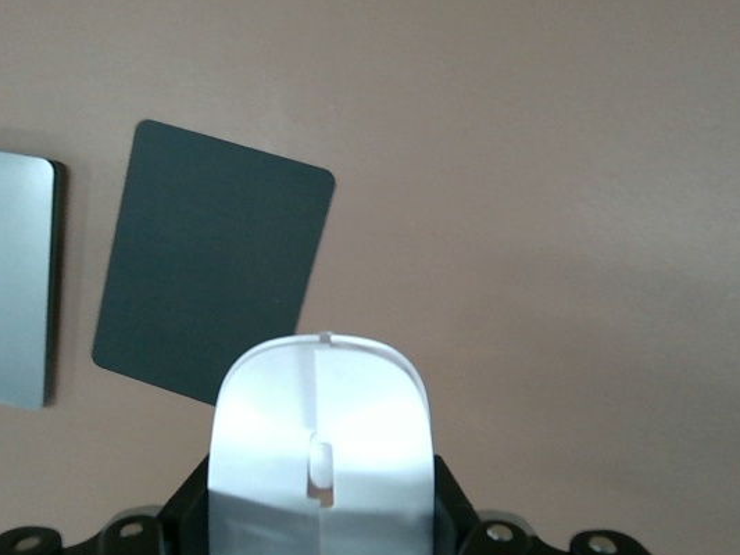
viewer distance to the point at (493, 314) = 40.5 centimetres
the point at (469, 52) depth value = 38.4 centimetres
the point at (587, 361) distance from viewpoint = 40.2 centimetres
